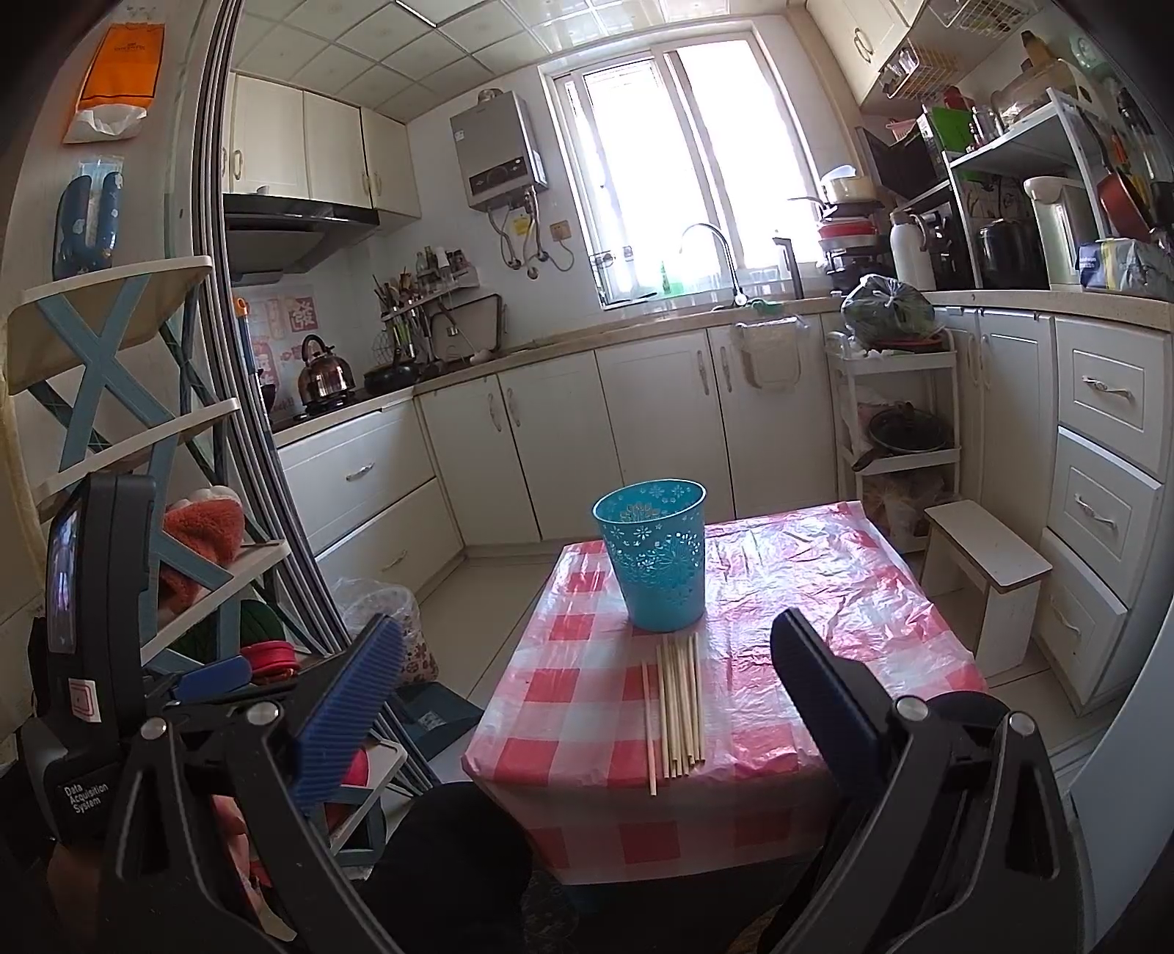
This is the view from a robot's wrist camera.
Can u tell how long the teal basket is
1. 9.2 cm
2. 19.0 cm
2. 19.0 cm
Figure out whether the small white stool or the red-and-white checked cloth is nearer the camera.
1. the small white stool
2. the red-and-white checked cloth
2. the red-and-white checked cloth
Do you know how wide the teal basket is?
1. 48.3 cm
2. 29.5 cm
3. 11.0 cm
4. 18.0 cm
3. 11.0 cm
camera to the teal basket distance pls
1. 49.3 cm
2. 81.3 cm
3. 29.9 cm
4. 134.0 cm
1. 49.3 cm
